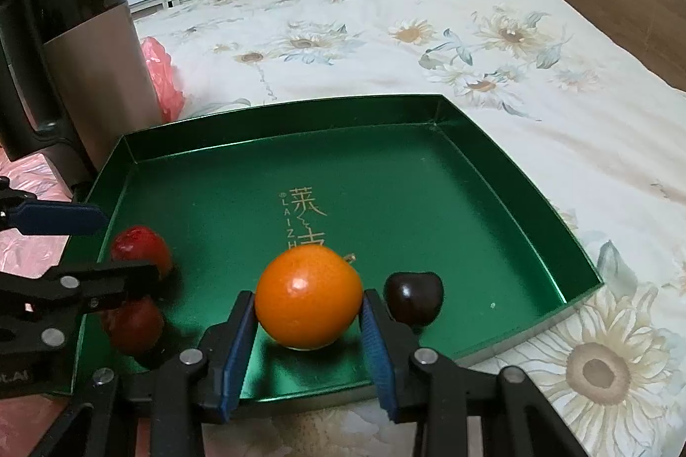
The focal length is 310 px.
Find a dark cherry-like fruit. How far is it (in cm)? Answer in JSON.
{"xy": [414, 297], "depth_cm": 12.4}
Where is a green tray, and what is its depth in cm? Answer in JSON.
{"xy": [400, 183], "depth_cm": 21.1}
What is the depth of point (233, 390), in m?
0.074
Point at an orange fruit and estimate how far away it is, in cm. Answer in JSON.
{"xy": [309, 292], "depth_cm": 10.0}
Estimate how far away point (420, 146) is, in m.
0.243
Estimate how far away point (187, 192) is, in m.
0.215
